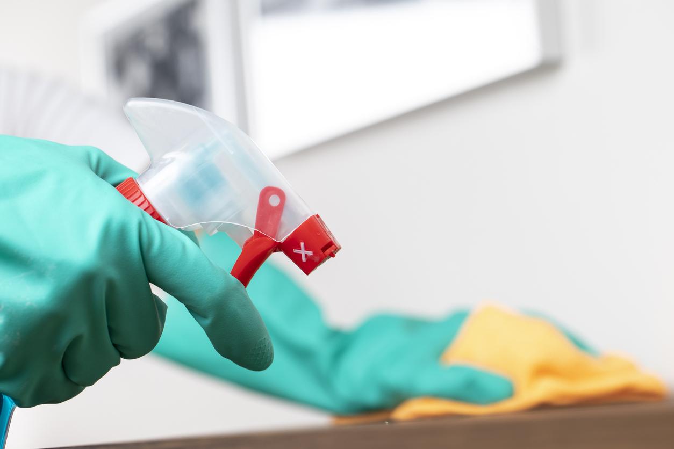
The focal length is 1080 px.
Which would the camera see as farther away: the yellow microfiber cloth at pixel column 532, row 369 or the red trigger?
Answer:
The yellow microfiber cloth.
How far is the green rubber glove at pixel column 336, row 352 from the yellow microfiber cloth at pixel column 532, row 369? Use cm.
Answer:
22.3 cm.
Looking at this photo, is the spray head or the green rubber glove at pixel column 336, row 352 farther from where the picture was taken?
Answer:
The green rubber glove.
Sanity check: how long is the spray head really? Use cm.
Answer:
9.6 cm.
